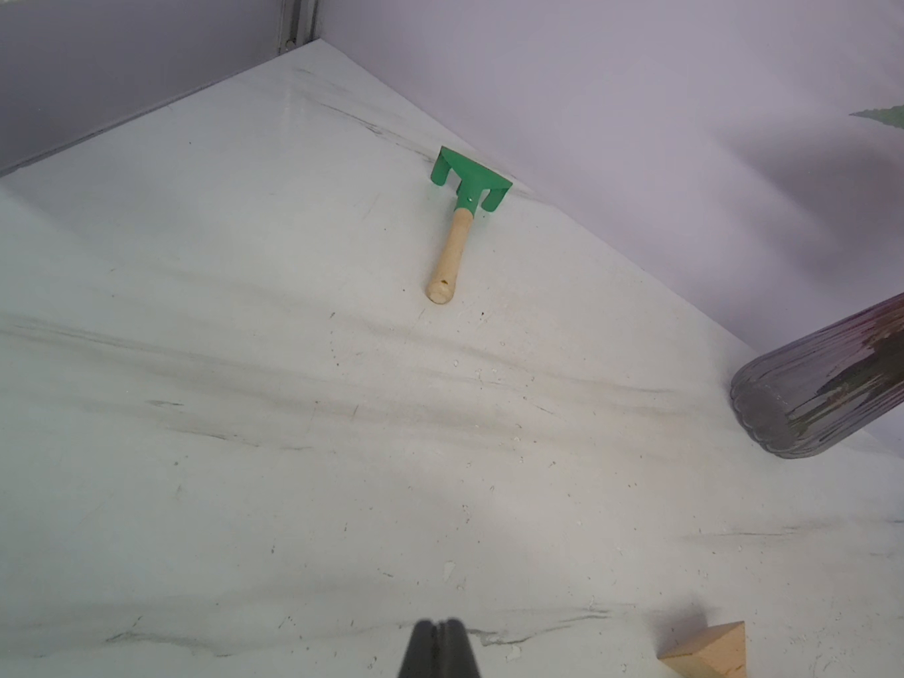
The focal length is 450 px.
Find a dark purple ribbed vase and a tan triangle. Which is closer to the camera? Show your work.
Dark purple ribbed vase: pixel (831, 380), depth ≈ 39.2 cm
Tan triangle: pixel (707, 659), depth ≈ 26.4 cm
Compare the depths: 26.4 < 39.2
Closer: tan triangle
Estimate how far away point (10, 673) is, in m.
0.173
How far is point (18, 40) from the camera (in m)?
0.285
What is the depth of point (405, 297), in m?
0.354
